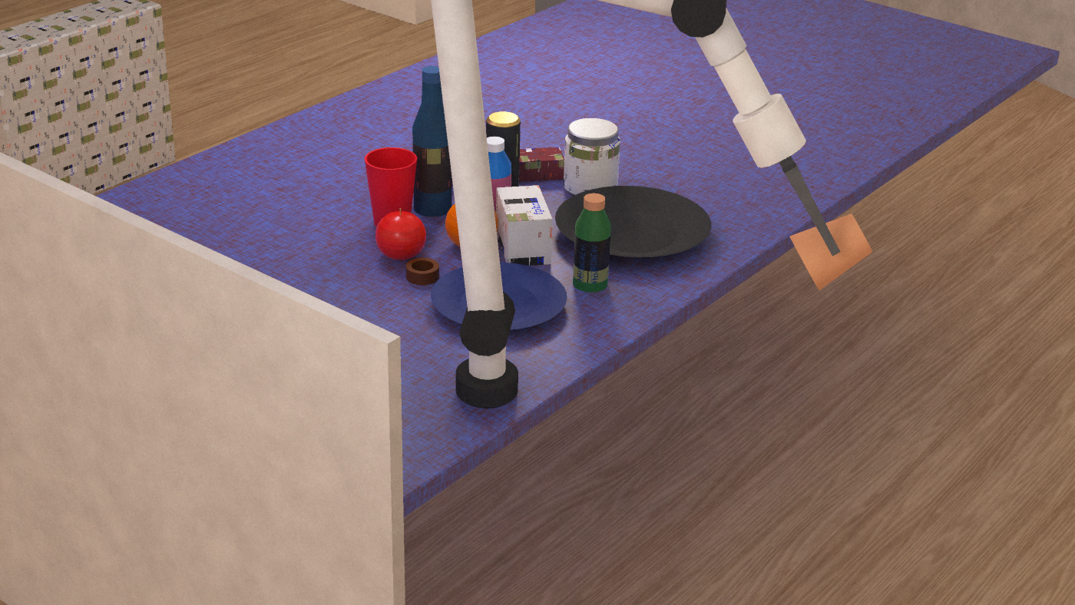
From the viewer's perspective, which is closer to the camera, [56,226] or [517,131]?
[56,226]

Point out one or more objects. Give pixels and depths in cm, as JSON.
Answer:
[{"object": "box", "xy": [524, 225], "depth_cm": 235.5}]

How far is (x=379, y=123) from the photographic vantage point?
281.6cm

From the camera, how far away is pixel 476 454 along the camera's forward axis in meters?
1.99

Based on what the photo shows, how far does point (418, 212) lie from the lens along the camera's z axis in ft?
8.28

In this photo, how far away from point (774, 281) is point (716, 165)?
37.80 inches

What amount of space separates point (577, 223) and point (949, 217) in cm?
187.4

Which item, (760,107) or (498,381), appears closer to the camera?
(760,107)

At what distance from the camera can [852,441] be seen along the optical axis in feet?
10.13

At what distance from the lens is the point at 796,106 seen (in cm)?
293.2

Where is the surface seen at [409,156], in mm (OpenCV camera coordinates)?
(-194, -222, 2468)

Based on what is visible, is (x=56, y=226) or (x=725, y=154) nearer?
(x=56, y=226)

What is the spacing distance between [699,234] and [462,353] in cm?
47.2

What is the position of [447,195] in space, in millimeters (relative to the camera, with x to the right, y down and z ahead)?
(-139, -165, 2512)

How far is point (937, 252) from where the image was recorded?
3762 millimetres

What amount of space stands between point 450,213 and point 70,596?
82.2 cm

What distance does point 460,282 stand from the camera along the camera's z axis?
2.32 m

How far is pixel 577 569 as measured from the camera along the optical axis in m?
2.74
